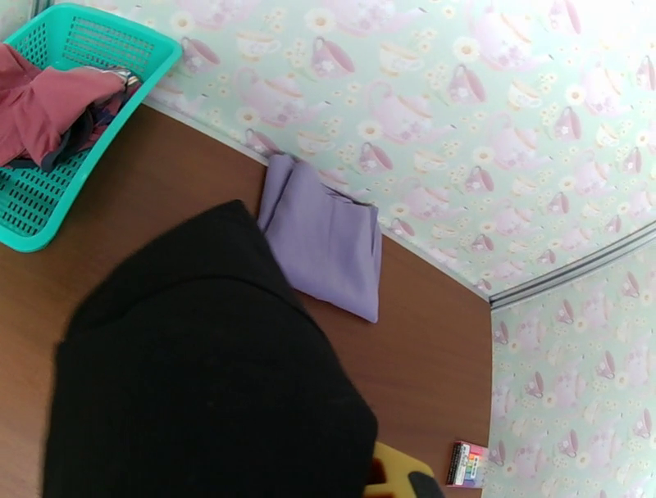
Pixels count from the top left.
[request] does the lavender cloth at (329, 246) sit further than 300 millimeters away from the lens
[reply] Yep
[request] The teal basket at (98, 40) is how far from the camera (mm)? No need to be exact.
[reply] 349 millimeters
[request] i need the depth for the surface at (460, 18)
Use mm. No need to be exact.
[reply] 309 millimeters
